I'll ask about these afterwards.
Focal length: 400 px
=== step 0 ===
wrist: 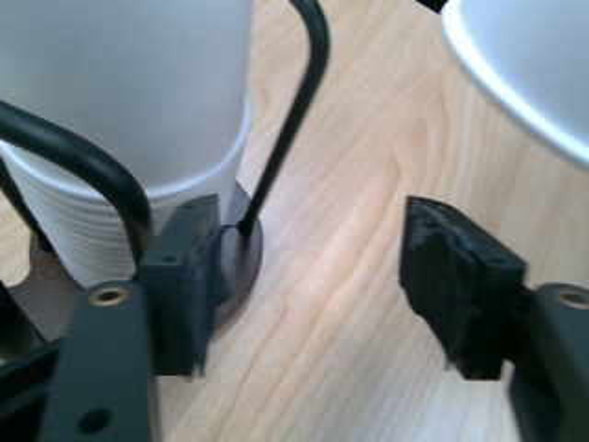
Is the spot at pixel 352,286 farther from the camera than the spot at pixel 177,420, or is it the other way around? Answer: spot at pixel 352,286
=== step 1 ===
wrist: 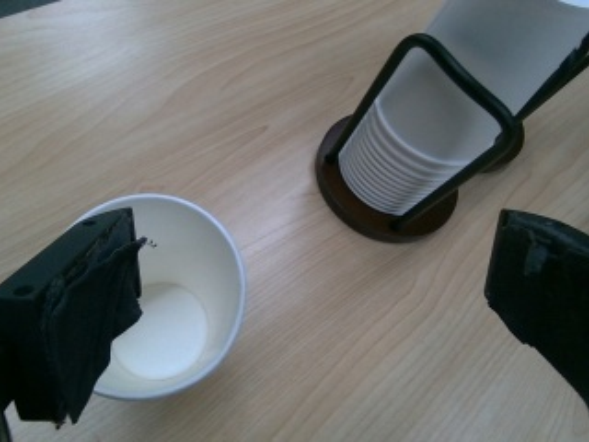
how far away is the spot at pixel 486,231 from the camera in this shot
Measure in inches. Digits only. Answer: 12.0
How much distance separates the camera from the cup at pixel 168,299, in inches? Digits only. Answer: 9.0
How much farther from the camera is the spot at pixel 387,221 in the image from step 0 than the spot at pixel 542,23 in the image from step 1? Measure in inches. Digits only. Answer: 3.3
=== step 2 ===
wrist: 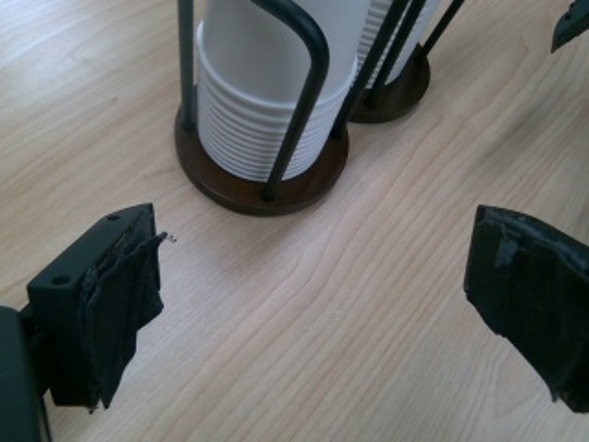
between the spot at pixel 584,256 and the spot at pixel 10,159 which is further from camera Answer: spot at pixel 10,159
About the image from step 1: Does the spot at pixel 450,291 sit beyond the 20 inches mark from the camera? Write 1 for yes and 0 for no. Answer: 0
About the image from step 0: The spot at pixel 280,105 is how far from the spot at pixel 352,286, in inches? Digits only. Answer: 5.2
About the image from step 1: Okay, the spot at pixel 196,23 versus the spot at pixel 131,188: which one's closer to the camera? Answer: spot at pixel 131,188
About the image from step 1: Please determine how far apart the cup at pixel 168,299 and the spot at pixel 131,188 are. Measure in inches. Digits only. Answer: 3.1
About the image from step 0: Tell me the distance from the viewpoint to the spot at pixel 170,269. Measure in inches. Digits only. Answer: 2.7
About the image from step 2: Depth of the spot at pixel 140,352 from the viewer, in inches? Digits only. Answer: 7.4
